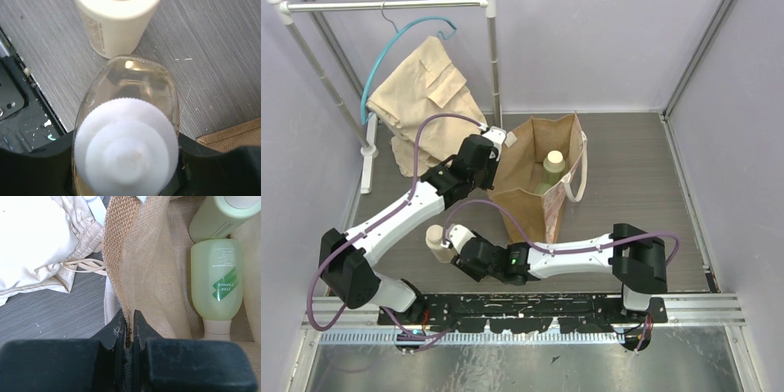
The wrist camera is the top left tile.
Q: In the actual world, point (255, 53) is how far from point (237, 64), in m?
A: 0.035 m
Q: Is distance camera to point (255, 53) smaller than 0.42 m?
A: yes
Q: Can you tell how far point (105, 114) is from the camera, in m?
A: 0.070 m
Q: I'm wondering how far point (37, 32) is from point (105, 114). (in m)
A: 0.205 m
Q: How much distance separates the camera from point (37, 32), in m?
A: 0.213 m
Q: Point (237, 64) — depth, in m?
A: 0.247 m
Q: Next: point (30, 88) or point (258, 59), which is closer to the camera?
A: point (30, 88)
